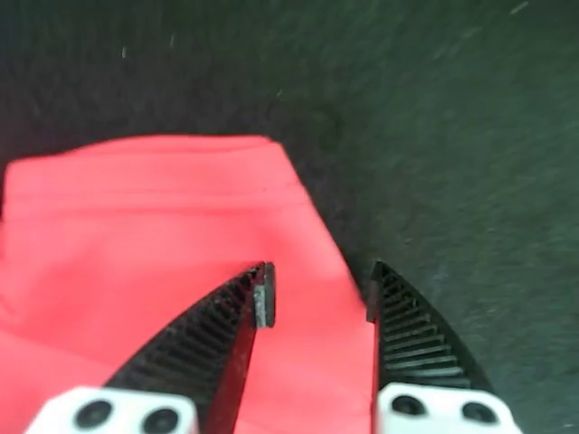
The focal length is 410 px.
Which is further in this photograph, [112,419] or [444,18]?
[444,18]

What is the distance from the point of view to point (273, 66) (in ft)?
0.415

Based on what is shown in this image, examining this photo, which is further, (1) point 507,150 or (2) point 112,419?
(1) point 507,150

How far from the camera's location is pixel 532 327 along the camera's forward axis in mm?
143

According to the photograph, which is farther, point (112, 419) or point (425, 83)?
point (425, 83)

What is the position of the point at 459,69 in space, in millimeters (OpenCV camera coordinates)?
(54, -44, 127)

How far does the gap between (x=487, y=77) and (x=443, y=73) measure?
0.013 m

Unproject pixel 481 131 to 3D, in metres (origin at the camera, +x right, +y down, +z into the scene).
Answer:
(0.062, -0.025, 0.130)

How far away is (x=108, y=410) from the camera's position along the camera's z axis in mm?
75

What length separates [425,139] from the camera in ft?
0.430

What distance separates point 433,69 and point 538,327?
0.095m

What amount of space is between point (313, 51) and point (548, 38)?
0.071 m

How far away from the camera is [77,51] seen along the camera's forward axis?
0.412ft

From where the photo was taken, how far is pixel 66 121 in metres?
0.129

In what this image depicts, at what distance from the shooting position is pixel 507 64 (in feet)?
0.415

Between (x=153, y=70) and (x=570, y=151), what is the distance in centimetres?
13.3

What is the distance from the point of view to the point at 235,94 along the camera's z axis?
0.417 feet

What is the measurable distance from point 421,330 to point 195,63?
0.322 ft

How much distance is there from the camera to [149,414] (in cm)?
7.4

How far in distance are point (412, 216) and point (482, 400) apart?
0.225 ft

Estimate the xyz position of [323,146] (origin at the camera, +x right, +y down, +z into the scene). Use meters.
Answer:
(0.012, -0.021, 0.131)
